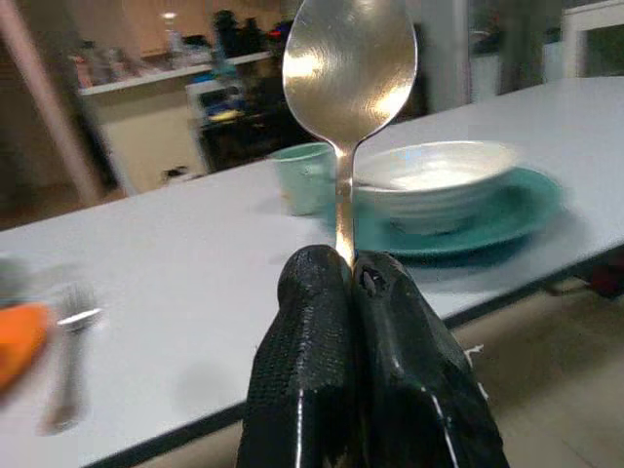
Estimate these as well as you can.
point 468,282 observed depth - 299 millimeters
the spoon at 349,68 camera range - 126 millimeters
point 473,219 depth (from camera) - 360 millimeters
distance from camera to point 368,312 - 68 millimeters
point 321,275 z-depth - 77 millimeters
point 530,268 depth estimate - 299 millimeters
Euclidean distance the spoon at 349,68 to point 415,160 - 323 millimeters
